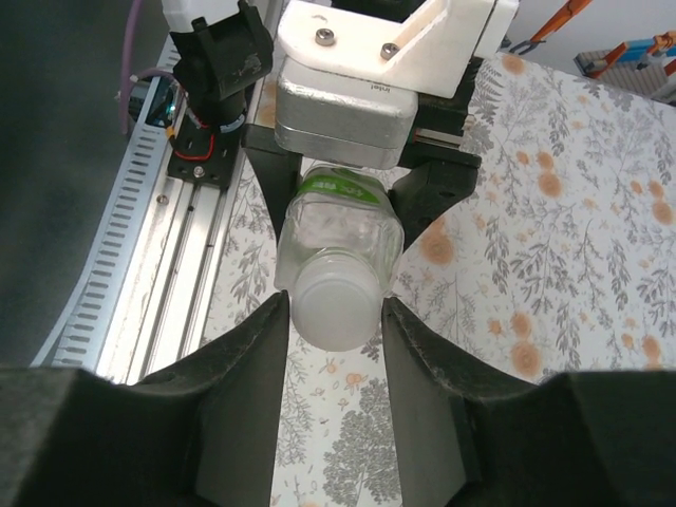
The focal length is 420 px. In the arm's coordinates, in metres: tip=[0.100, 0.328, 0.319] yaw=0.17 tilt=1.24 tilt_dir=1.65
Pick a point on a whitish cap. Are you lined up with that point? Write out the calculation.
Whitish cap: at (333, 301)
Where the gripper would land if it went straight down: (335, 305)
Error right in the image ≈ -0.001 m
Error up in the image ≈ 0.001 m
Image right, in the arm's axes = (cos(yaw), sin(yaw)) = (cos(0.17), sin(0.17)) = (0.986, 0.169)
Image up, in the arm's axes = (-sin(yaw), cos(yaw)) = (-0.169, 0.986)
Move = error right × image right + error up × image up = -0.001 × (0.986, 0.169) + 0.001 × (-0.169, 0.986) = (-0.001, 0.001) m
Goal = tip + move = (0.100, 0.328) + (-0.001, 0.001) = (0.099, 0.329) m
Length of the move = √((-0.001)² + 0.001²) = 0.001 m
Lined up (within 0.02 m)? 0.001 < 0.02, so yes
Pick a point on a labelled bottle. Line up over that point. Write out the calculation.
Labelled bottle: at (340, 224)
Where the gripper would land if it went straight down: (335, 305)
Error right in the image ≈ 0.004 m
Error up in the image ≈ 0.038 m
Image right, in the arm's axes = (cos(yaw), sin(yaw)) = (cos(0.17), sin(0.17)) = (0.986, 0.169)
Image up, in the arm's axes = (-sin(yaw), cos(yaw)) = (-0.169, 0.986)
Move = error right × image right + error up × image up = 0.004 × (0.986, 0.169) + 0.038 × (-0.169, 0.986) = (-0.002, 0.038) m
Goal = tip + move = (0.100, 0.328) + (-0.002, 0.038) = (0.098, 0.366) m
Length of the move = √((-0.002)² + 0.038²) = 0.038 m
Lined up to begin with (within 0.02 m)? 0.038 ≥ 0.02, so no
